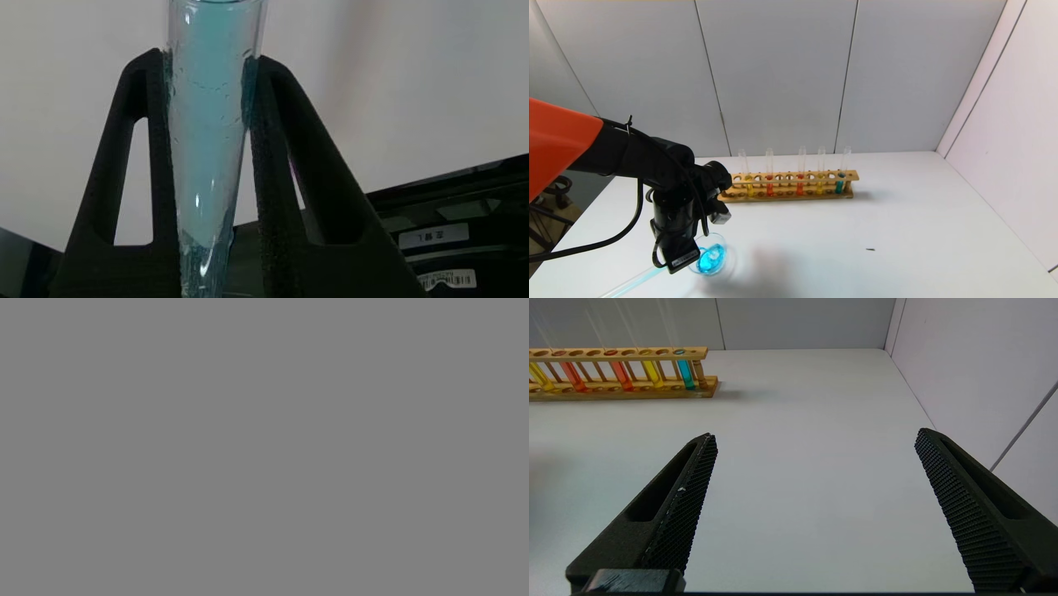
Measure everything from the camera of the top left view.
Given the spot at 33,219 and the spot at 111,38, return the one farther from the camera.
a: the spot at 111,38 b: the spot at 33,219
b
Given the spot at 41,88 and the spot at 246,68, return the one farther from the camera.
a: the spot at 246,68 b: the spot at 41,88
b
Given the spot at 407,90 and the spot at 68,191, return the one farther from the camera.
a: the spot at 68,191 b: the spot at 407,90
a
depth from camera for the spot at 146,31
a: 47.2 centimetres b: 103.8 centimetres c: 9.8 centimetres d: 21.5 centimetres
d
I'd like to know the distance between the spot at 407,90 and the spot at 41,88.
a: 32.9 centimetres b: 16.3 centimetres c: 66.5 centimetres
b
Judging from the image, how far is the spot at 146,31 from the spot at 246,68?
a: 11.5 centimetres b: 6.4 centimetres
a
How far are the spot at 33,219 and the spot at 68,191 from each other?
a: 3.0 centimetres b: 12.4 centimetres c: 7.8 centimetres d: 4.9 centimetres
c
